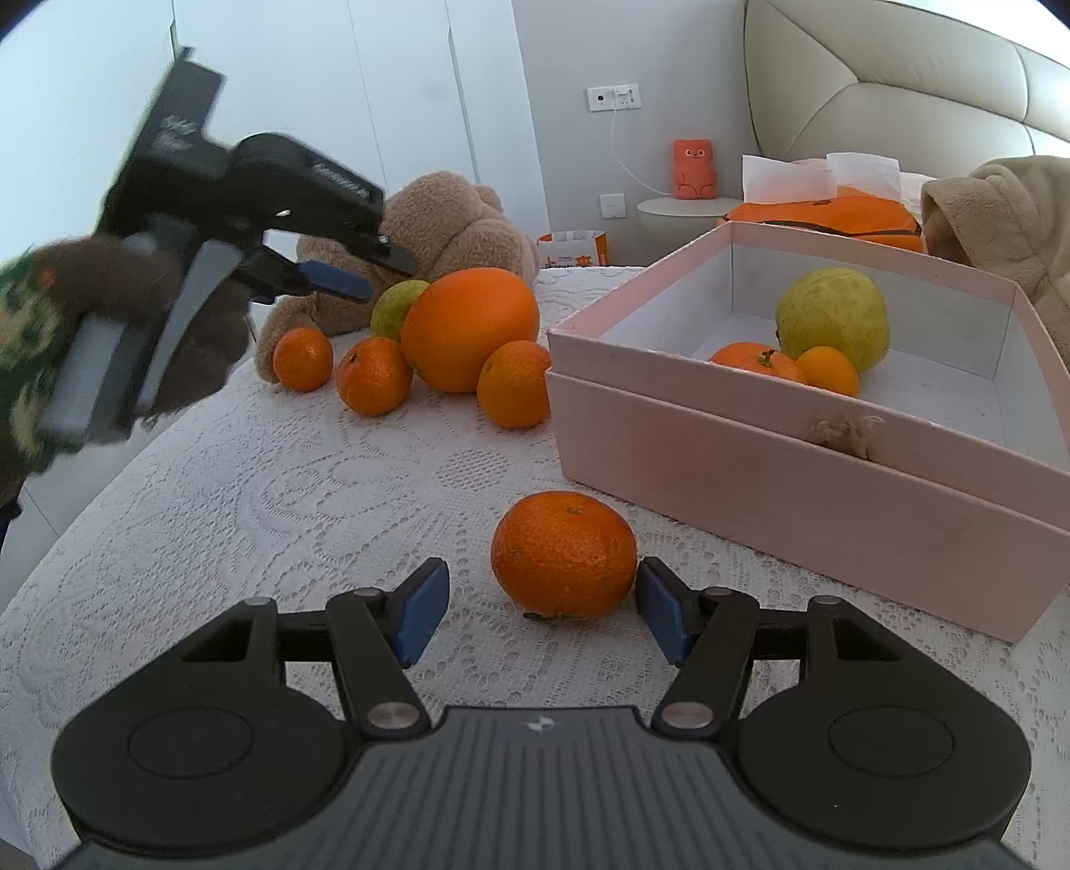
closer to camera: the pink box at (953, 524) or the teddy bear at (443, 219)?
pink box
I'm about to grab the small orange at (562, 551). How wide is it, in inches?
1.5
